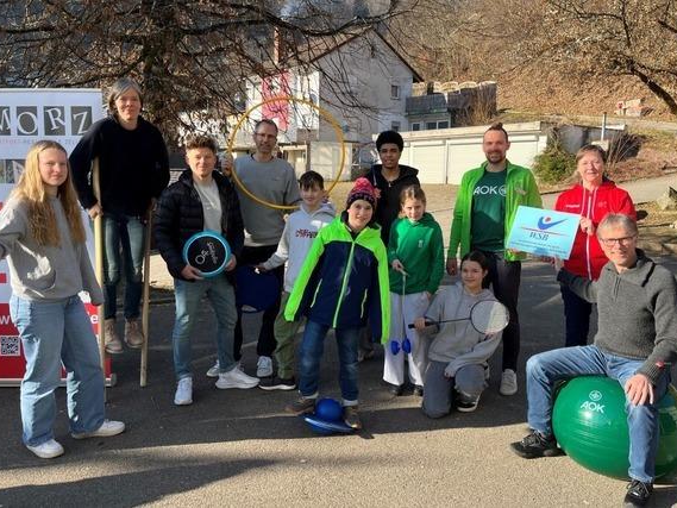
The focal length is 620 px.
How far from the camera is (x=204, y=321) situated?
7.69m

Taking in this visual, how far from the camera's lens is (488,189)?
5218mm

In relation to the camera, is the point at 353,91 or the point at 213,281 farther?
the point at 353,91

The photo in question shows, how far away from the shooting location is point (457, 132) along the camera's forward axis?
34809 millimetres

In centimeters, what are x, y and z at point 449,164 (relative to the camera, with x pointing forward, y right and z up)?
(3550, 635, 512)

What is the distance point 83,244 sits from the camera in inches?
172

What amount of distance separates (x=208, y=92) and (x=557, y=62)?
9.15 meters

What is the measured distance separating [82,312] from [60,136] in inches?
68.0

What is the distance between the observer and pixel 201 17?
820cm

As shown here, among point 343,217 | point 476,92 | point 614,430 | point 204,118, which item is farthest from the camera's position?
point 476,92

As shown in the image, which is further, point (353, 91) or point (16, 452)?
point (353, 91)

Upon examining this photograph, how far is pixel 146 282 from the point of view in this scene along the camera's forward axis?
210 inches

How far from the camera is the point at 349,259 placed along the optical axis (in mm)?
4605

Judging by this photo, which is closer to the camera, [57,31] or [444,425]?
[444,425]

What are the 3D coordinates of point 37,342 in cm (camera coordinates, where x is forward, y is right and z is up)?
(402, -193, -56)

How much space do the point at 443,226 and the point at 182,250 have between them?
15319mm

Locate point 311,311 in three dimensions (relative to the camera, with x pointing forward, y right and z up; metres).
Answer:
(4.72, -0.21, -0.43)

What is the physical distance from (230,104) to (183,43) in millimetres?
1008

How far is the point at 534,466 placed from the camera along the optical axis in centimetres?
409

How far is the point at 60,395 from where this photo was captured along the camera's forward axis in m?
5.36

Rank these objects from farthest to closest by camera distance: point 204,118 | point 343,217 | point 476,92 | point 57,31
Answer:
1. point 476,92
2. point 204,118
3. point 57,31
4. point 343,217

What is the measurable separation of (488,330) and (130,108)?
3340 millimetres

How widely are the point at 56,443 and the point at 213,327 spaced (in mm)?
3224
